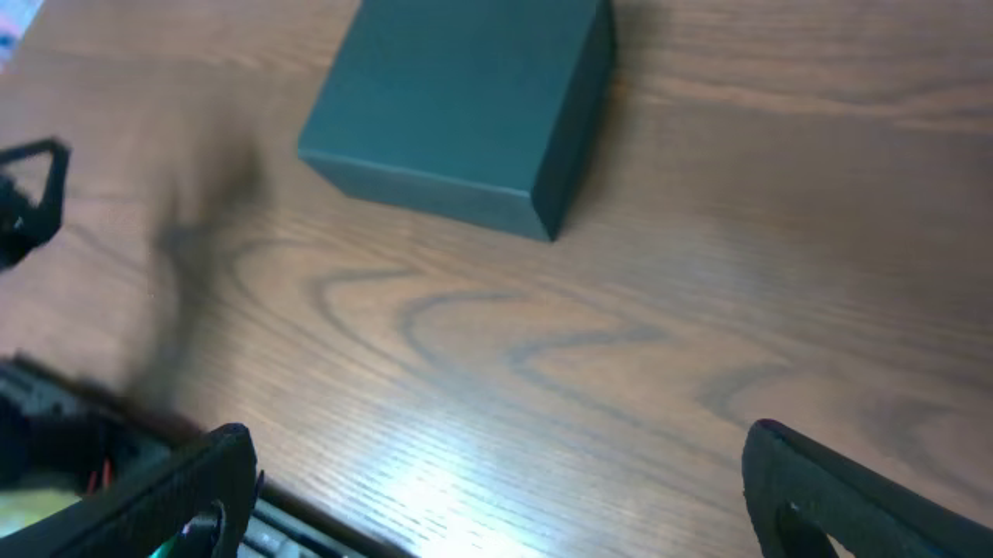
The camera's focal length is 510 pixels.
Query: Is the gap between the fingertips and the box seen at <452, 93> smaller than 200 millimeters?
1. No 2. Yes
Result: 1.
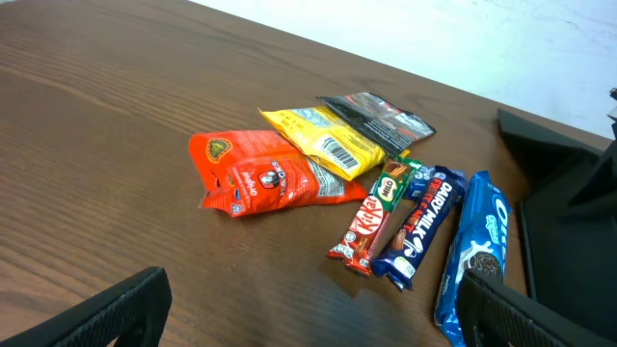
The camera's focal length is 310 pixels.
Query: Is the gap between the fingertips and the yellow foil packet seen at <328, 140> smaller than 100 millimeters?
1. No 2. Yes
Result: 1.
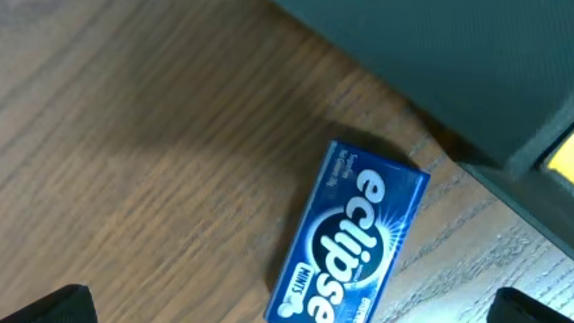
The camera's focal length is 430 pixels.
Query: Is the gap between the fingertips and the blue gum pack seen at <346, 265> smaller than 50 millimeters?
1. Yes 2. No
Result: 2.
